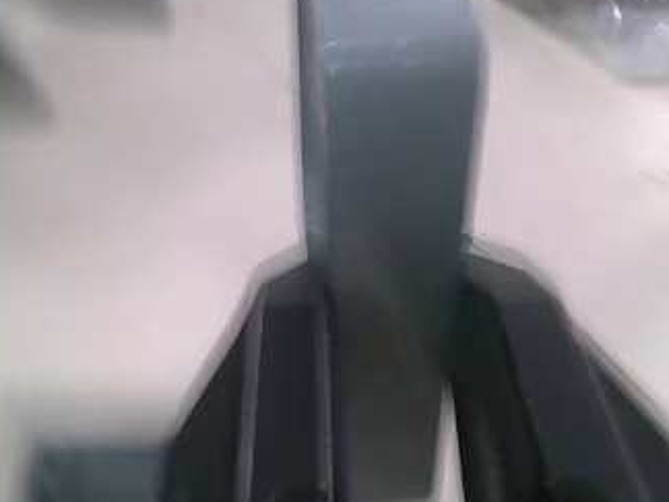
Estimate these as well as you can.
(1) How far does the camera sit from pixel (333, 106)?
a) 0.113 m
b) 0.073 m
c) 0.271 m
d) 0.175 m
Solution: b
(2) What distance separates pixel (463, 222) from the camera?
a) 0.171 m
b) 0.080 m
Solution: b
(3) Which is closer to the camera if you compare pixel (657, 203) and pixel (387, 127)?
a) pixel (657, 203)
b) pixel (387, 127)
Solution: b
